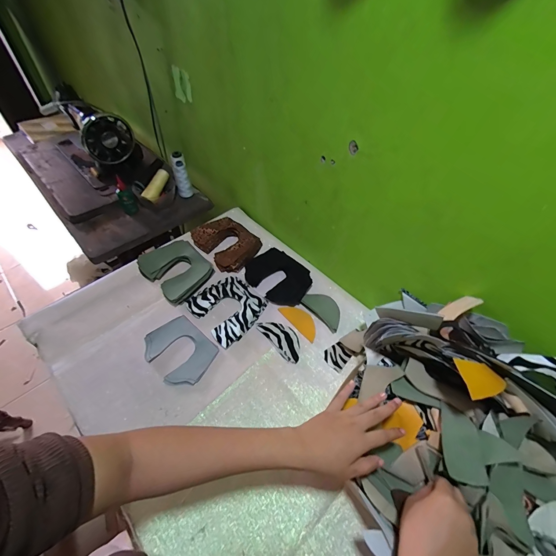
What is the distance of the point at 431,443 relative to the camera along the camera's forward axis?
1.406ft

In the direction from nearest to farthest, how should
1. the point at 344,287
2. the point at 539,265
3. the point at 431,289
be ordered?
the point at 539,265, the point at 431,289, the point at 344,287

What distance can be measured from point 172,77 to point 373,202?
65.6 cm

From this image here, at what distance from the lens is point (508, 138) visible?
36.0cm

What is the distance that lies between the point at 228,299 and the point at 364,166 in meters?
0.408

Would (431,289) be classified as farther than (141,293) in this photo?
No

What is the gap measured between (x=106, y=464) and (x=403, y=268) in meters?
0.542

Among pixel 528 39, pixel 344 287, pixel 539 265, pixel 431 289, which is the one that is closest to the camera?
pixel 528 39

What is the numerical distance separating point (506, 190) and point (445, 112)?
0.131m

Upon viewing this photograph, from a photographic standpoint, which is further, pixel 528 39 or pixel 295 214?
pixel 295 214

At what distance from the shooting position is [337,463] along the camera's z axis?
0.360 metres

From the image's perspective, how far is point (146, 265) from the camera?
73.2 cm

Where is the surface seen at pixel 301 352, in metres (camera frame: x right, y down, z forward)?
(0.049, 0.157, 0.633)

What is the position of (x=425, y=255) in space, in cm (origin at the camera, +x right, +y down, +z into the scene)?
(26.4, -4.0, 53.3)

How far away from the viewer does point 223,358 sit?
622 millimetres

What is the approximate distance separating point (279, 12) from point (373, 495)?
758 mm

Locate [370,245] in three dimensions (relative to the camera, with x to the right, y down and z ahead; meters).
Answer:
(0.186, -0.065, 0.600)

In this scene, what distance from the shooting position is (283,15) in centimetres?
49.8

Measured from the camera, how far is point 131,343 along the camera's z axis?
63.6 cm

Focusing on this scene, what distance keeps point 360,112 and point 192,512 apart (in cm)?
69.1

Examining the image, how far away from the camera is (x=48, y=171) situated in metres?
0.988

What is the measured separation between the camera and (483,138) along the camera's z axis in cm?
38.0

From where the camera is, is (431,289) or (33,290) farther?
(33,290)
